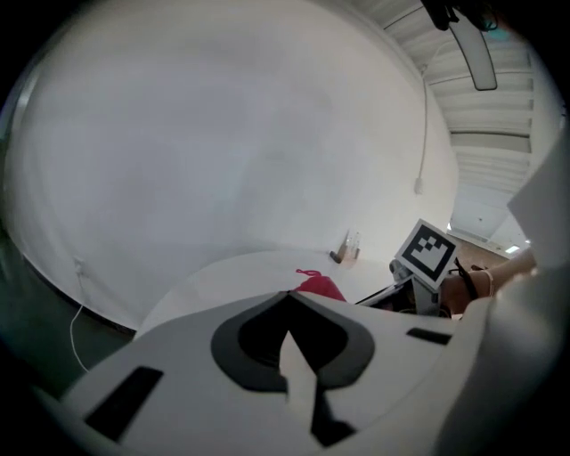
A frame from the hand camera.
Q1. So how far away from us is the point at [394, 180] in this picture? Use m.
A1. ~0.566 m

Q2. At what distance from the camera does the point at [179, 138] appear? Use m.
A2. ~0.271 m

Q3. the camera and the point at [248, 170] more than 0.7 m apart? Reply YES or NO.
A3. NO

